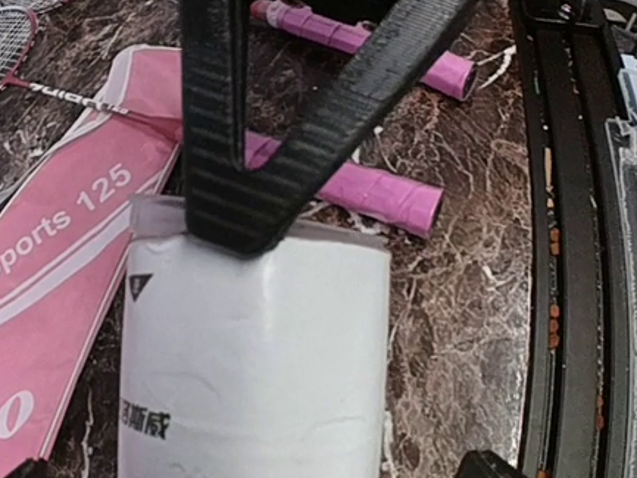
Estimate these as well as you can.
1. From the surface at (542, 55), how far is the surface at (465, 375)?
247 mm.
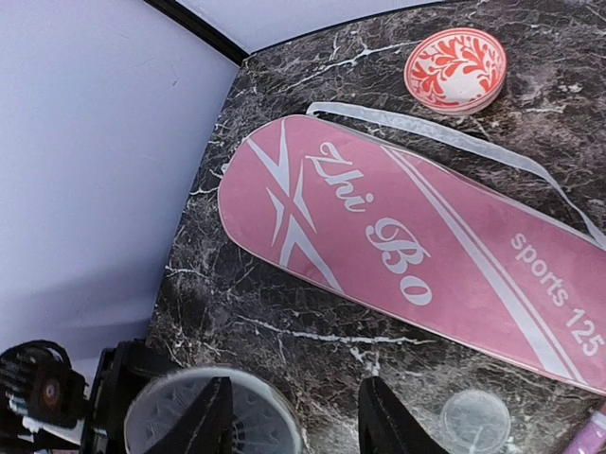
2. From the surface at (122, 410), how far is the surface at (237, 130)?
536 mm.
